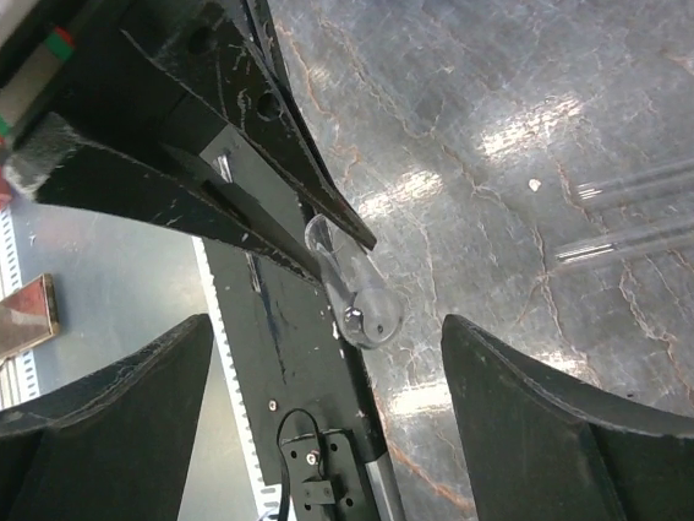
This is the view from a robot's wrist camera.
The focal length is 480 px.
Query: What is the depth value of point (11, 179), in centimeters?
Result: The camera is 11 centimeters from point (11, 179).
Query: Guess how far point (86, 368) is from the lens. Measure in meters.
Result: Somewhere near 0.54 meters.
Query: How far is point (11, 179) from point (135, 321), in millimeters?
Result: ~420 millimeters
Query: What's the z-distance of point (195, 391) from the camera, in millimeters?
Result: Roughly 130 millimeters from the viewpoint.
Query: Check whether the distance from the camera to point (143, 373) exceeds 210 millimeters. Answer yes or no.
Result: no
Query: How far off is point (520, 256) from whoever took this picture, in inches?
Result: I'd estimate 12 inches.
